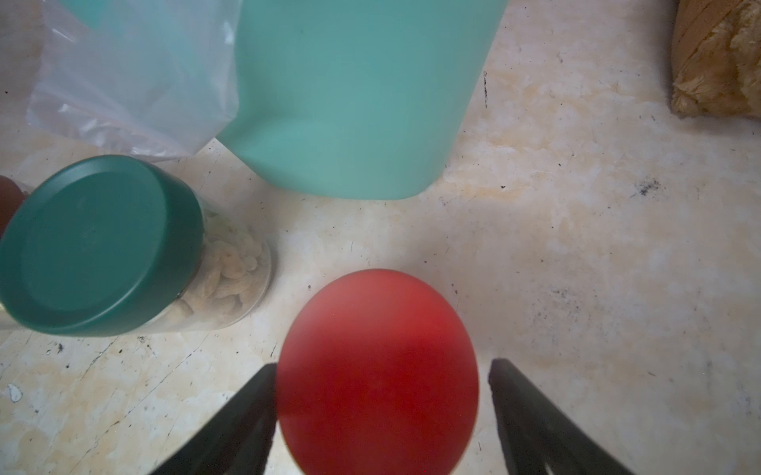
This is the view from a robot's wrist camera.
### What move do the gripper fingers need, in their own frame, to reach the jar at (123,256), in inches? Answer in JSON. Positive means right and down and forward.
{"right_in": -4.7, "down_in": -1.0, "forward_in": 1.6}

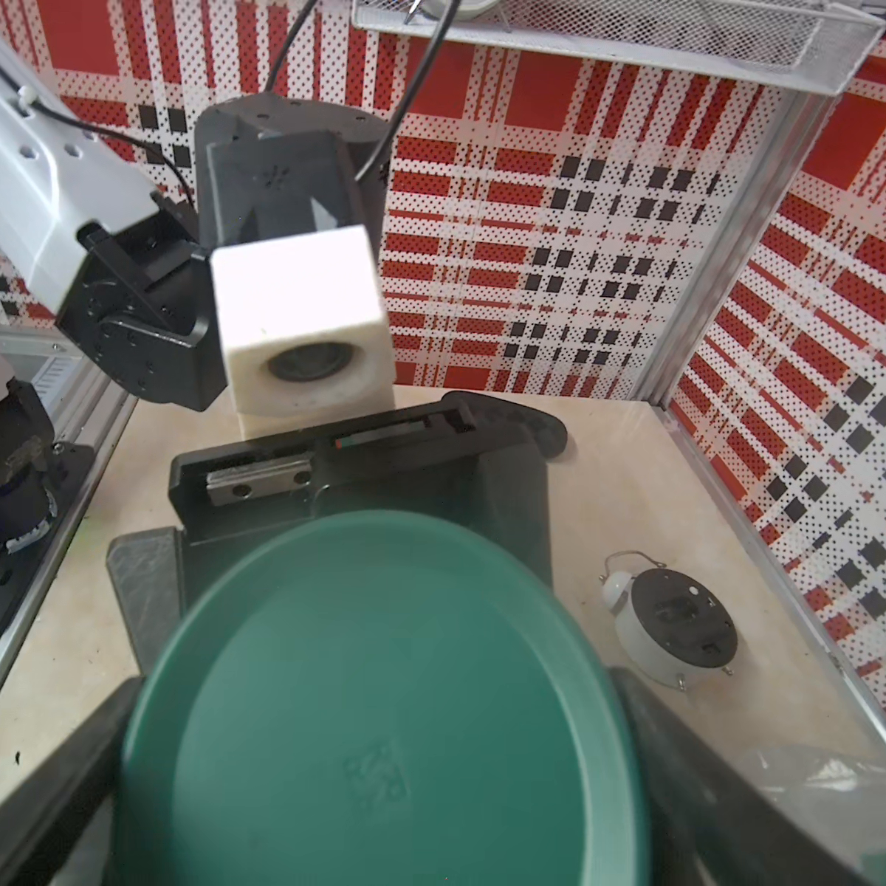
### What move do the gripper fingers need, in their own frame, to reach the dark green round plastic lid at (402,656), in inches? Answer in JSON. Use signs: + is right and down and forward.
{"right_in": 0.2, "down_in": -1.0, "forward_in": -0.3}

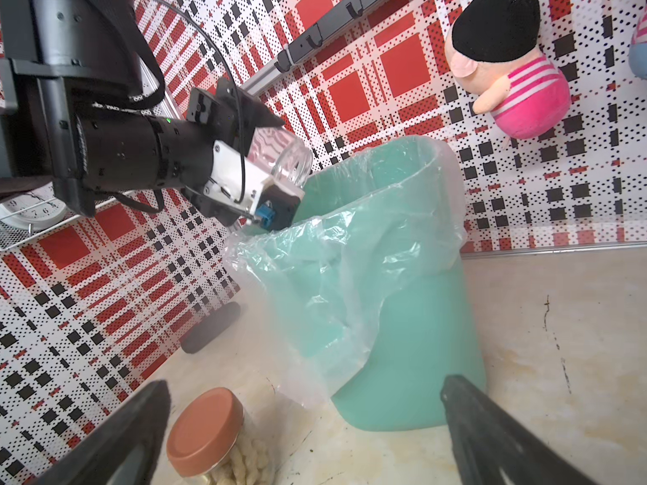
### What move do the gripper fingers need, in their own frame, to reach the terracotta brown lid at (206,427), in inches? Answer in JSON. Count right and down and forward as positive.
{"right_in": -4.1, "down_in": 8.3, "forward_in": 4.9}

